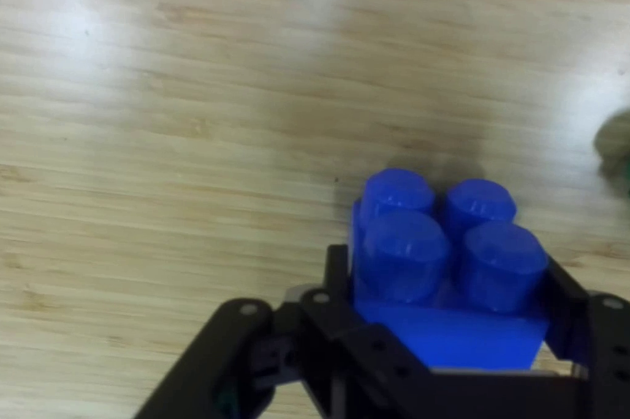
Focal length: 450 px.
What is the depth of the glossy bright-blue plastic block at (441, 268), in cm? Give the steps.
Real span ~ 5.8 cm
Endpoints: (352, 265), (543, 273)
Apparent span = sqrt((543 - 352)**2 + (273 - 265)**2) = 191 px
Distance from the camera = focal length * real span / apparent span = 450 * 5.8 / 191 = 13.7 cm
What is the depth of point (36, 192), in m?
0.192
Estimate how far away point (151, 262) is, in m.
0.211
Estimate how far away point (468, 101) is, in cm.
16.9
